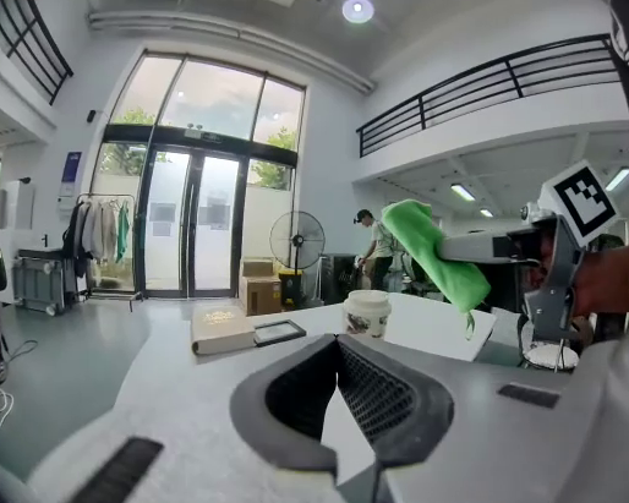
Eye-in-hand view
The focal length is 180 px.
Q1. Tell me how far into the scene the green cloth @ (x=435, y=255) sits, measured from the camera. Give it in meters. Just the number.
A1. 0.18

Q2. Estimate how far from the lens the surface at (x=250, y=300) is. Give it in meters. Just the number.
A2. 2.38

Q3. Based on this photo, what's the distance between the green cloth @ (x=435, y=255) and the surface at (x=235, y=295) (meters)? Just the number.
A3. 3.39

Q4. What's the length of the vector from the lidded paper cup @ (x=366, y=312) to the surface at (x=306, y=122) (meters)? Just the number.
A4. 3.88

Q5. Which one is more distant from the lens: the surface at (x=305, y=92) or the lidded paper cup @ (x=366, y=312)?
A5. surface at (x=305, y=92)

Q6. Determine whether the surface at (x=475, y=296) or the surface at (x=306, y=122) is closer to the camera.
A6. surface at (x=475, y=296)

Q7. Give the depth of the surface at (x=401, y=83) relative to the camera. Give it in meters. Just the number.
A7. 2.62

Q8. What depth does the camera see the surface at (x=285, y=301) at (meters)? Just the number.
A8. 2.91

